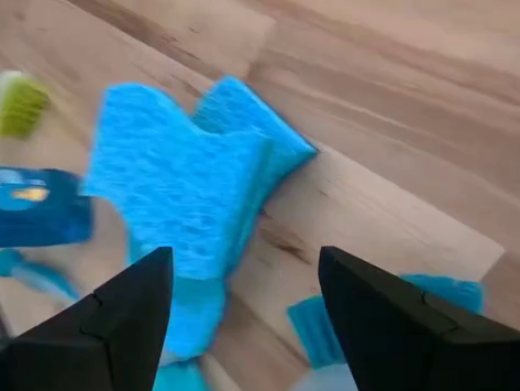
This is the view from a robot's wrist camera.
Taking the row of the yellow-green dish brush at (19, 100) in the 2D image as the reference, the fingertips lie below it.
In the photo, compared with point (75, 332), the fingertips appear higher.
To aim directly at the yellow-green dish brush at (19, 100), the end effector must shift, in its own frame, up.
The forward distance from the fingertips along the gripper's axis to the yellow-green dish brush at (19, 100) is 0.253 metres.
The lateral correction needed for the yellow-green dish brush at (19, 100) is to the left.
